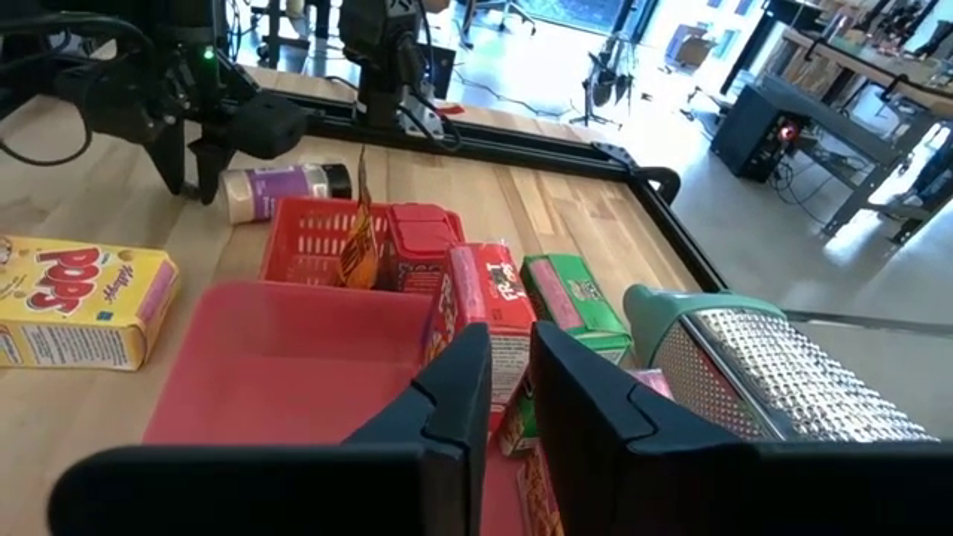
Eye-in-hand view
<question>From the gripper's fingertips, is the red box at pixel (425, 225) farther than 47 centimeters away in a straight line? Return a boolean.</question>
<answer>False</answer>
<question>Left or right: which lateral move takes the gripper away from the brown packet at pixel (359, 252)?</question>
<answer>Right.</answer>
